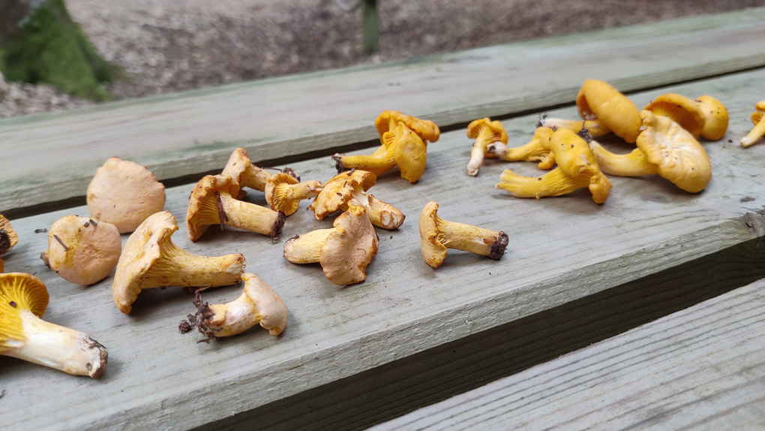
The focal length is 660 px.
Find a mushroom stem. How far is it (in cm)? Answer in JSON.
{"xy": [58, 348], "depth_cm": 28.7}
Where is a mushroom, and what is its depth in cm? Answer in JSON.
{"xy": [166, 263], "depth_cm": 31.6}
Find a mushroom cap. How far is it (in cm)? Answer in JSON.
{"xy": [349, 246], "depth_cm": 32.5}
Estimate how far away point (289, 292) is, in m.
0.329
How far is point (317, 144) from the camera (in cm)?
48.7
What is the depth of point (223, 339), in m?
0.300
